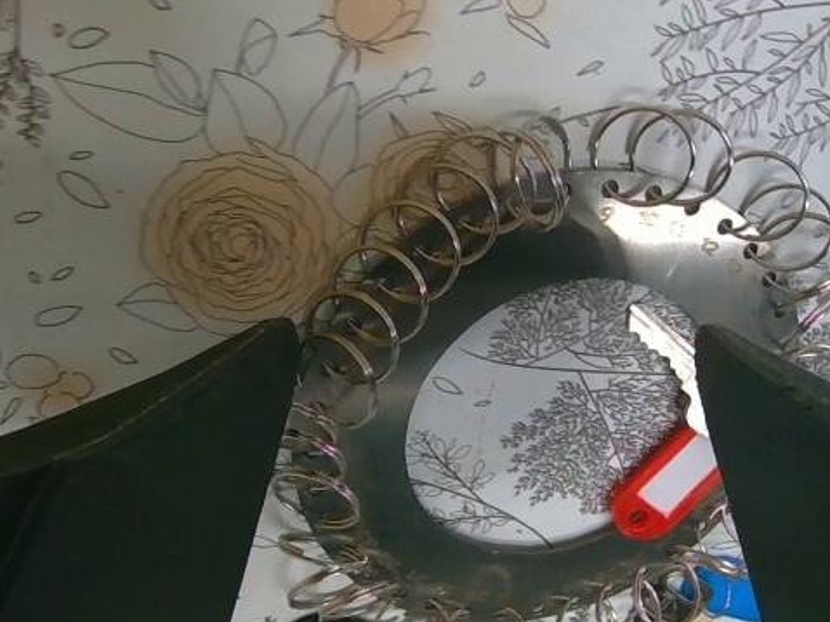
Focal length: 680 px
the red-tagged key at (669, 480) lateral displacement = right: 5 cm
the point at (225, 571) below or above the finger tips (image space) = below
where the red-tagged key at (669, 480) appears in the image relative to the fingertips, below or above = below
